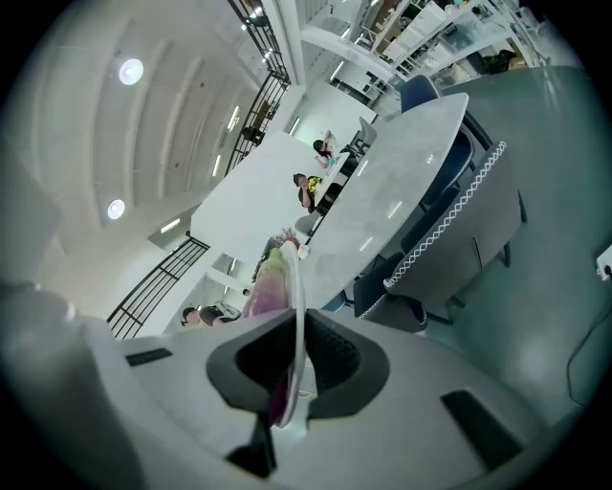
From the camera's point of view, is the point at <384, 211> or the point at <304, 233> farther away?
the point at <304, 233>
Range to the point at <414, 261>? Round it.
7 inches
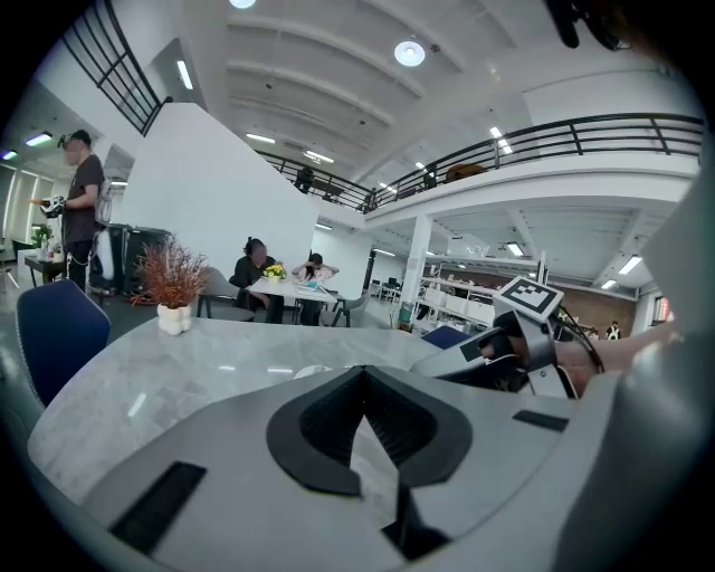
From the camera's point of view, is the point at <248, 315> or the point at <516, 302> farther away?
the point at <248, 315>
Range to the point at <401, 151>? Round it.
179 inches
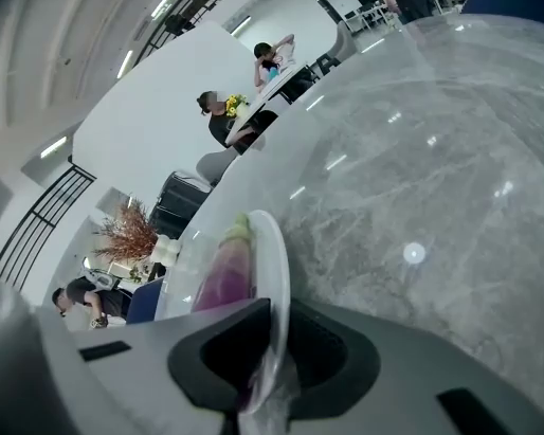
From the camera's point of view, is the point at <363, 261> or the point at <321, 137> farther away?
the point at <321, 137>
Range to the point at <249, 152>? Round it.
16 inches
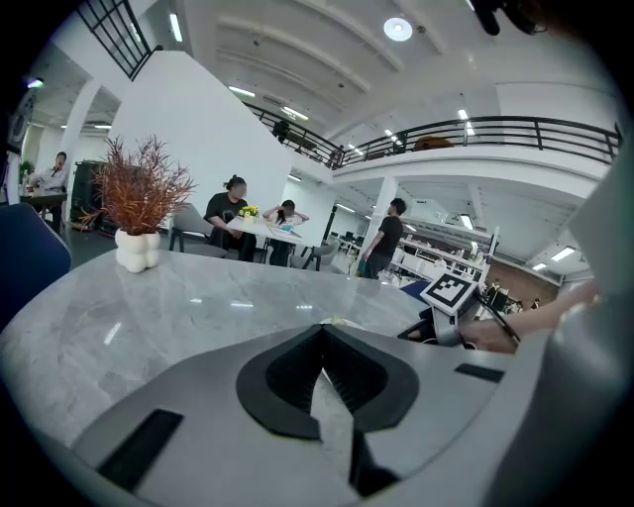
From the camera's point of view, is the point at <403, 285> or the point at <282, 192> farther away?
the point at <282, 192>
Range to the point at <226, 245>? Round it.
56 inches
